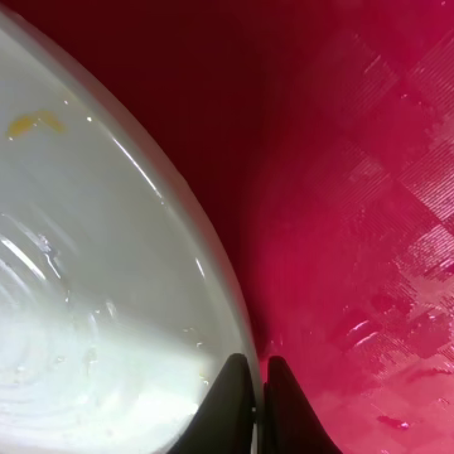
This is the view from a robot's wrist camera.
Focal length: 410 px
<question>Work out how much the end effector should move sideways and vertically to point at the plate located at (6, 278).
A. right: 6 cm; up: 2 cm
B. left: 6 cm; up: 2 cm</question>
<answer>B</answer>
